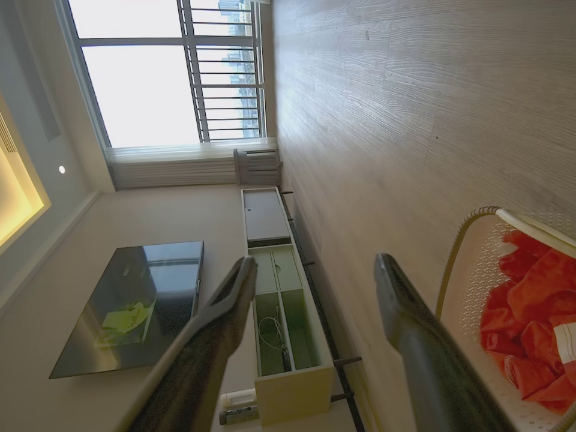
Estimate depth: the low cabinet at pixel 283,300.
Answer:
The range from the camera to the low cabinet at pixel 283,300 is 1.81 m.
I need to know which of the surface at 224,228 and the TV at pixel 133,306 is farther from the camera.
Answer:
As for the surface at 224,228 and the TV at pixel 133,306, the farther away is the surface at 224,228.
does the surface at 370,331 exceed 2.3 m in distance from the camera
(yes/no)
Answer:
no
